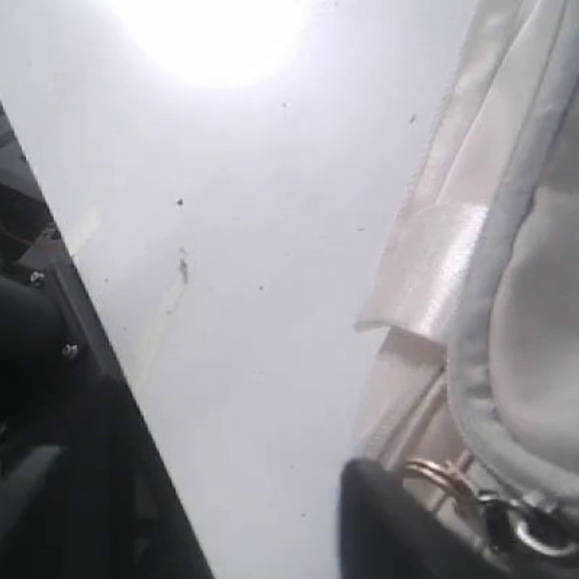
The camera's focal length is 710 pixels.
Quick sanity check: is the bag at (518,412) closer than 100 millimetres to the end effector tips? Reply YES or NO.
YES
